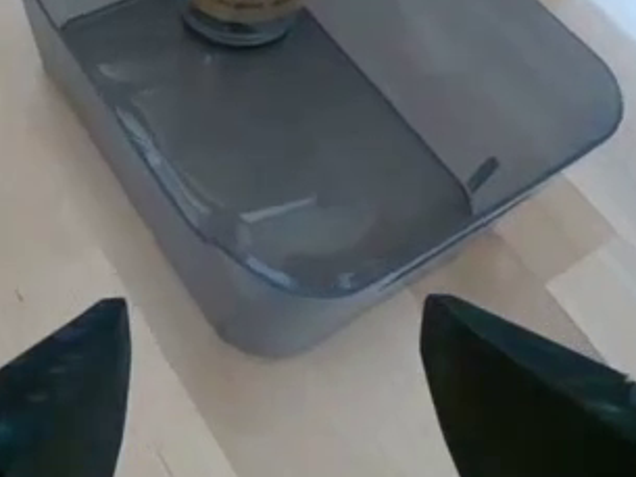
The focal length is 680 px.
Operator: How far off is the spot at x=151, y=423 from whoever took this picture?
A: 0.13 meters B: 0.07 meters C: 0.04 meters D: 0.23 meters
Robot: D
Operator: What distance separates the spot at x=144, y=76 from the camera?
A: 0.28 meters B: 0.50 meters
Robot: A
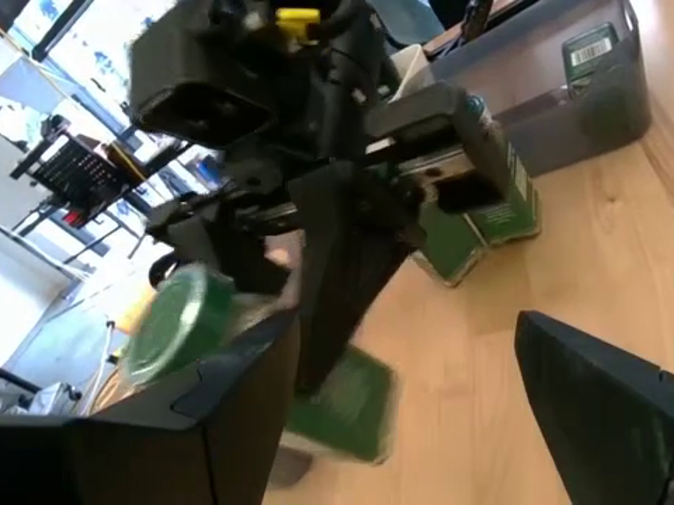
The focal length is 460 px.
Operator: How far off is the spot at x=243, y=428 from whoever took this picture?
A: 0.08 meters B: 0.11 meters C: 0.21 meters D: 0.15 meters
Robot: A
Operator: What distance separates the spot at x=48, y=86 from the camera?
A: 0.83 meters B: 2.70 meters C: 1.49 meters
Robot: B
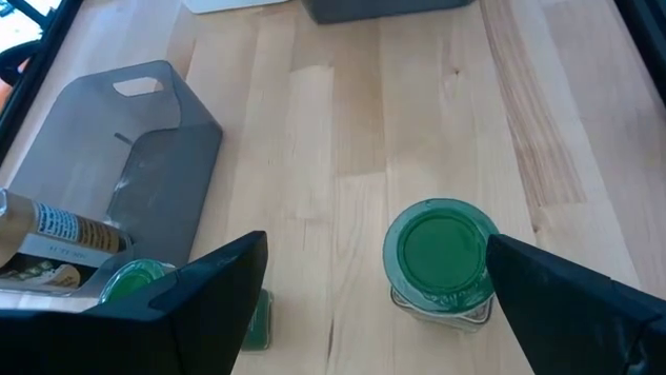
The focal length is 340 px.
Operator: How far off is the spot at x=578, y=349 from whoever took this picture?
A: 0.14 meters B: 0.30 meters C: 0.07 meters
Robot: C
Operator: What distance separates the spot at x=630, y=42 from the camera?
A: 0.25 meters B: 0.12 meters
Robot: A
